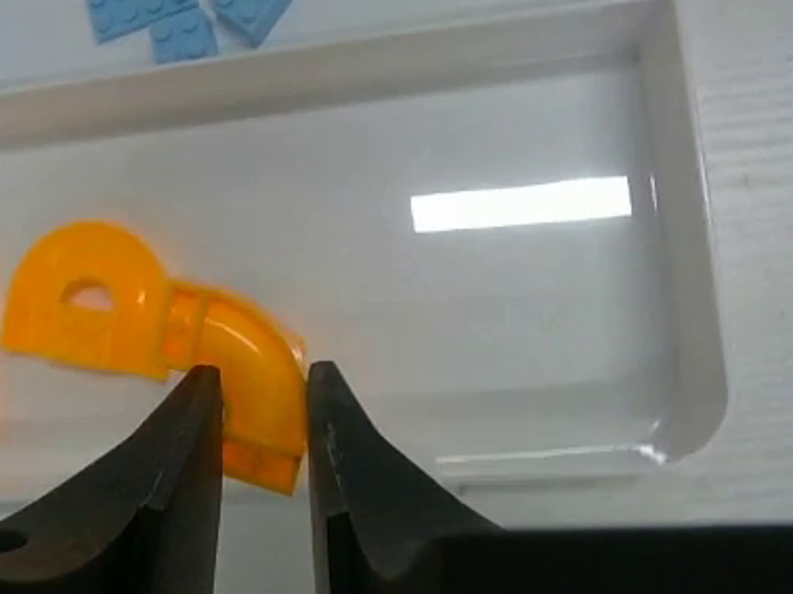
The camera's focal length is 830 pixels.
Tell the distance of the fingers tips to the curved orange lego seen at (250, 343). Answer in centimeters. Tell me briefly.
0.8 cm in a straight line.
